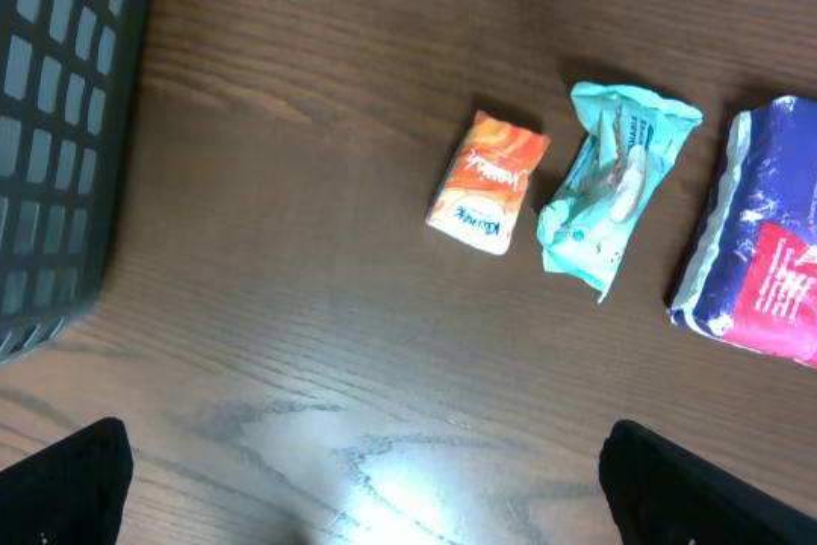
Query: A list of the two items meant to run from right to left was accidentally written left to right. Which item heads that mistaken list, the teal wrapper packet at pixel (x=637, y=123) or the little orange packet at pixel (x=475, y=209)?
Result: the little orange packet
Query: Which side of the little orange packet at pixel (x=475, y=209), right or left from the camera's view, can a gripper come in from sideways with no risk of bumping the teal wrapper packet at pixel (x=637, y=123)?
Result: left
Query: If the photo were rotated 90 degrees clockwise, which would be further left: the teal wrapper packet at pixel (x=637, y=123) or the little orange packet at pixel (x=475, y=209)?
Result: the little orange packet
